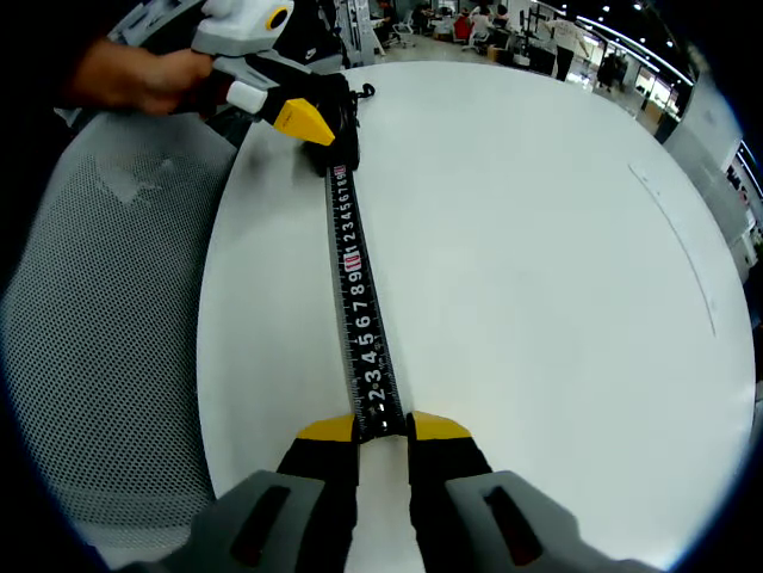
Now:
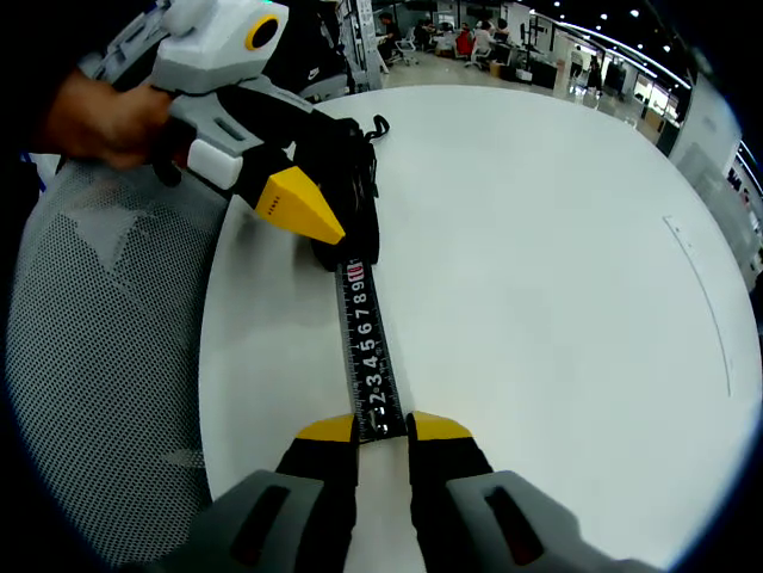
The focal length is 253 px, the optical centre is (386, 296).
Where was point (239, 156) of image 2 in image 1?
[265, 91]
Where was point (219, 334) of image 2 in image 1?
[231, 230]
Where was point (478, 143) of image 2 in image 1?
[452, 102]
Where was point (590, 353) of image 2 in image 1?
[540, 237]
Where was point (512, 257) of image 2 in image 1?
[467, 169]
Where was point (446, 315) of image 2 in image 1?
[410, 200]
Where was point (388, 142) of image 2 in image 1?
[376, 106]
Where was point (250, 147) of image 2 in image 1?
[272, 87]
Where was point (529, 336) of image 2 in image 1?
[480, 216]
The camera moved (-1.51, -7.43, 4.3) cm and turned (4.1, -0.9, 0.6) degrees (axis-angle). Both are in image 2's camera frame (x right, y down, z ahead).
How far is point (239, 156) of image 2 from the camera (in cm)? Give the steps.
Match in image 1: (265, 91)
Lens distortion: too large to triangulate
Depth by eye: about 9.4 cm
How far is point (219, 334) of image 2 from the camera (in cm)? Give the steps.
Match in image 1: (231, 230)
Lens distortion: too large to triangulate
Depth by eye: about 16.0 cm
